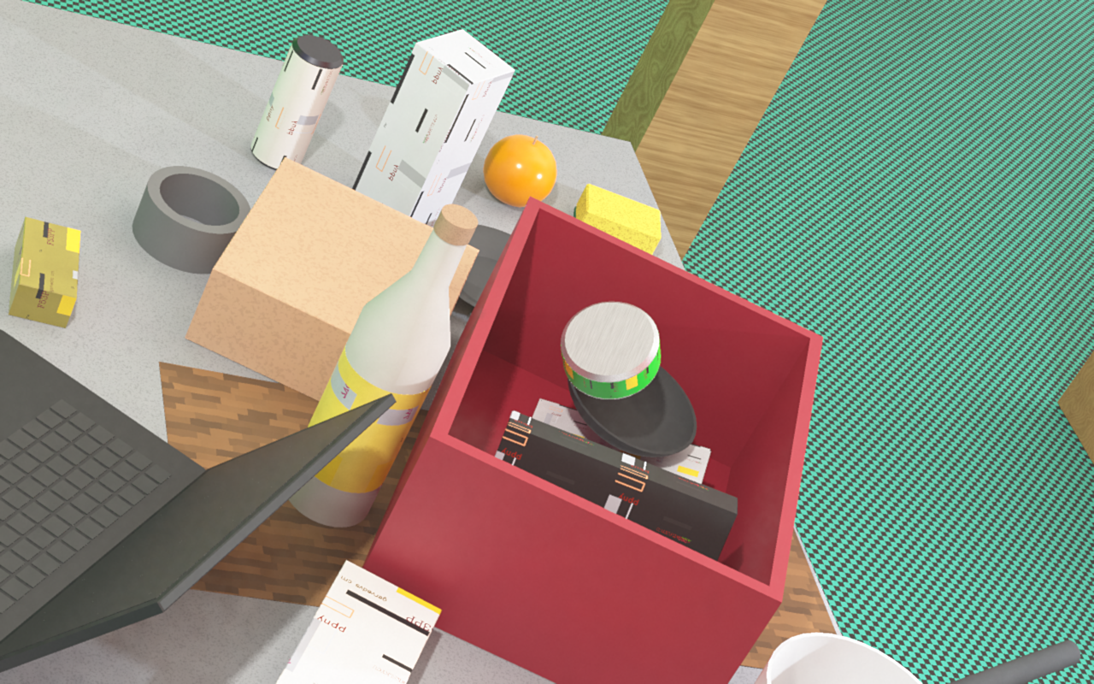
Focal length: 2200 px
the bottle at <385, 365> depth from viewpoint (meters) = 1.72
the sponge at <620, 217> vs the surface at <330, 236> depth delta (meters) = 0.33
the box at <433, 126> camera depth (meters) = 2.12
the surface at <440, 337> range from camera (meters) = 1.73
the surface at <491, 499> camera depth (meters) = 1.70
straight-line distance the box at <433, 126> to the sponge at <620, 217> (meters) = 0.29
